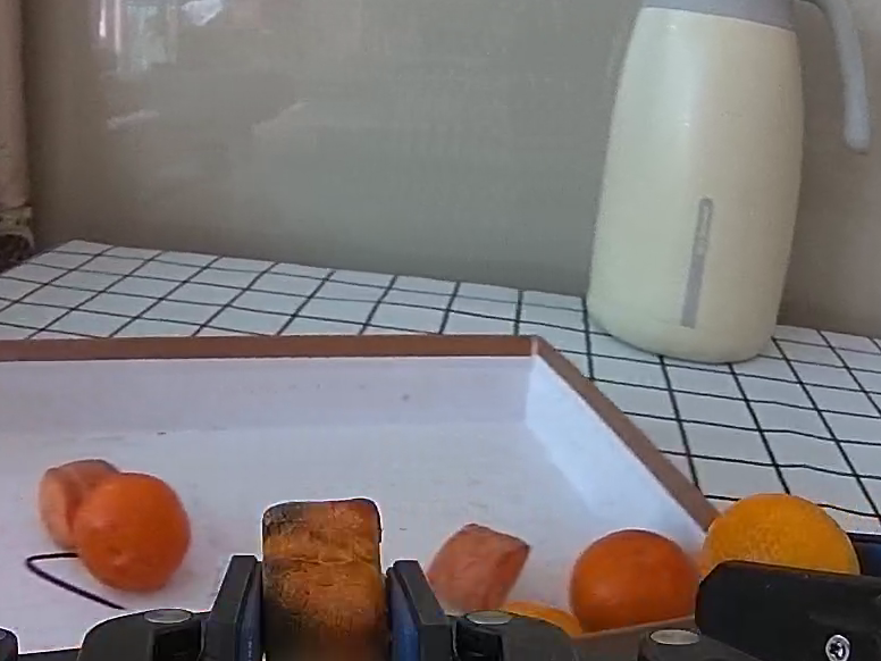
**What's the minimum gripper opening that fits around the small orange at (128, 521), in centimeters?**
3.8 centimeters

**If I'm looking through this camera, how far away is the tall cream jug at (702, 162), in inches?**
18.0 inches

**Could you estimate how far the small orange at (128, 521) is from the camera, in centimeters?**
26.6 centimeters

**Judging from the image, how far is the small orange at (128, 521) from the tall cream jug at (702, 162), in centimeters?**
38.5 centimeters

